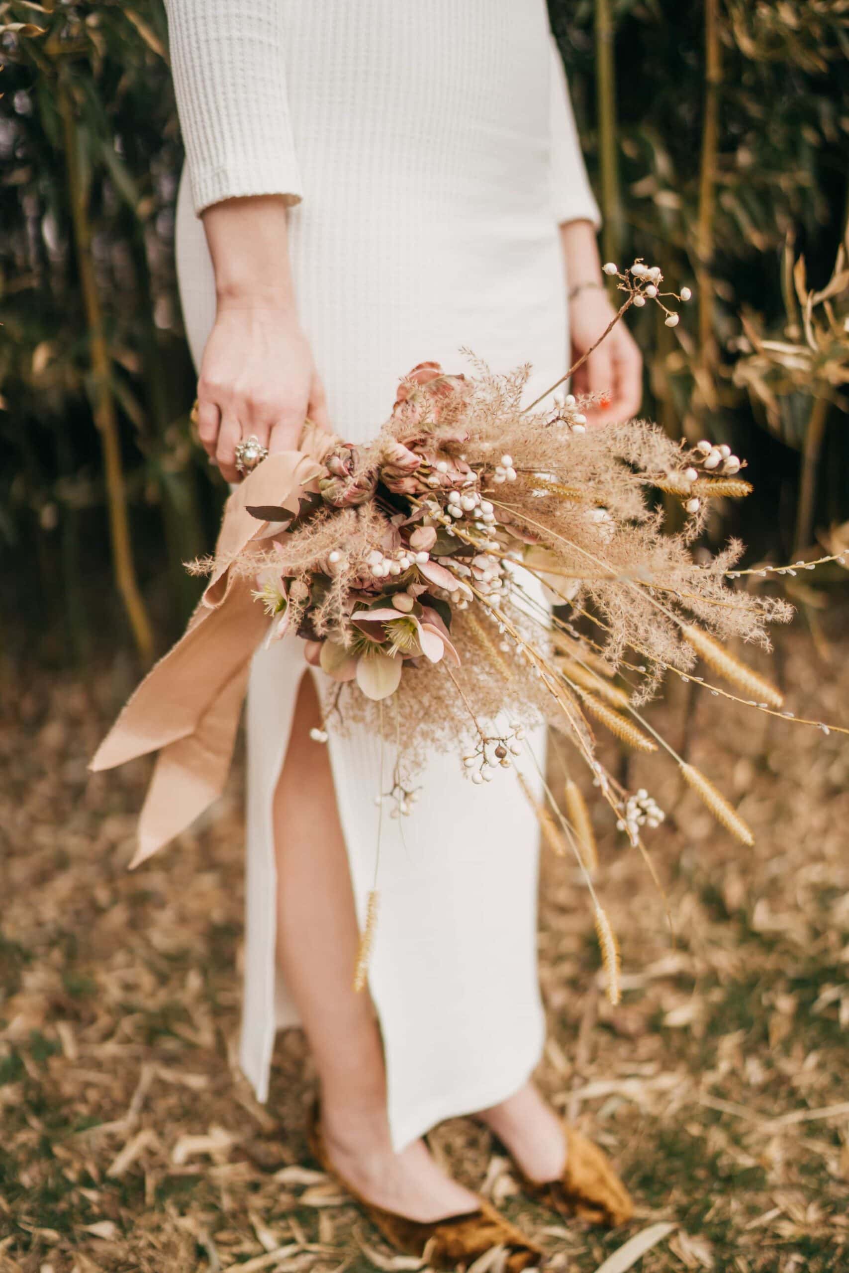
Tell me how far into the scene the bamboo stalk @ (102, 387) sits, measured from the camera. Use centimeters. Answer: 111.4
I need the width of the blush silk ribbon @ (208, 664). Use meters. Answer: 0.050
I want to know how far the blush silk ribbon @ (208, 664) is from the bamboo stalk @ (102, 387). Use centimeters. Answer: 45.0
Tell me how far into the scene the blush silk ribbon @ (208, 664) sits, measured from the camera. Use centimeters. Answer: 76.7
